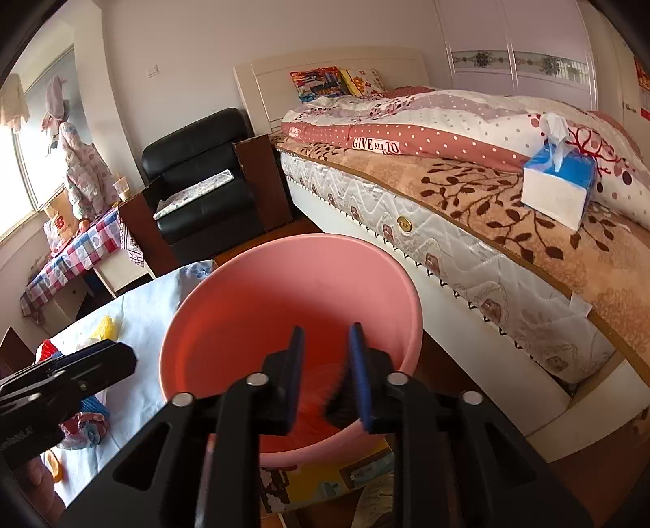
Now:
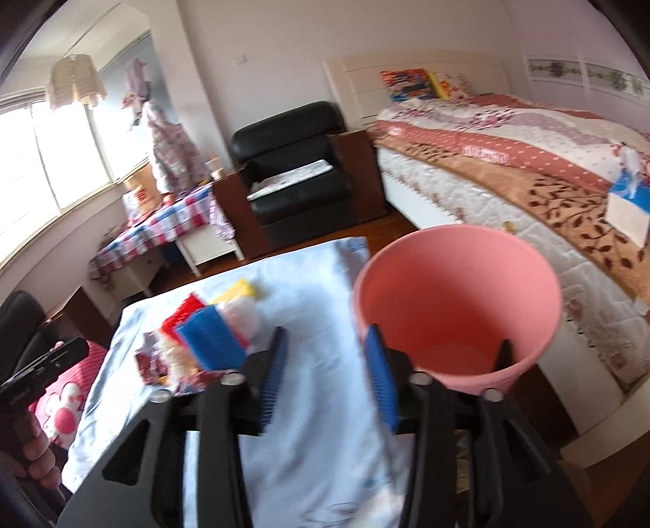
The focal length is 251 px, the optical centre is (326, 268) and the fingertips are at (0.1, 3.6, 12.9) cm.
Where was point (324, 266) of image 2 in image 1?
[166, 298]
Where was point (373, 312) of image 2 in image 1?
[197, 353]
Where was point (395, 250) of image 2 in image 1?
[224, 275]
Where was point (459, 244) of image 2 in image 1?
[307, 258]
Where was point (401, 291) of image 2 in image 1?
[242, 320]
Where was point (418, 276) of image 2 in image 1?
[265, 301]
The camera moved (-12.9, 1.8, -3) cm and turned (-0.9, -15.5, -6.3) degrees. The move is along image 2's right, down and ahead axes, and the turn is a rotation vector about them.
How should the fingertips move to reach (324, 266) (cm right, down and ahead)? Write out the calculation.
Same point in image 1: (166, 298)
Lens distortion: too large to triangulate
Estimated depth ≈ 35.9 cm
Right of the camera = (x − centre x) × depth / focal length = (324 − 326) × 35.9 / 251 = -0.3 cm
Down from the camera = (y − centre y) × depth / focal length = (266 − 268) × 35.9 / 251 = -0.3 cm
From the fingertips = (right, down, depth) − fingertips = (-0.3, -0.3, 35.9) − (0.1, 3.6, 12.9) = (-0.4, -3.9, 23.0) cm
Between the fingers? no
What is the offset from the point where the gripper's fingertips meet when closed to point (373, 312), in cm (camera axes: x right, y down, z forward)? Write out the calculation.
Same point in image 1: (197, 353)
Lens distortion: too large to triangulate
Estimated depth ≈ 27.6 cm
Right of the camera ≈ 5.3 cm
Down from the camera ≈ 5.0 cm
From the fingertips = (right, down, depth) − fingertips = (5.3, 5.0, 27.6) − (0.1, 3.6, 12.9) = (5.2, 1.4, 14.7) cm
Between the fingers? no
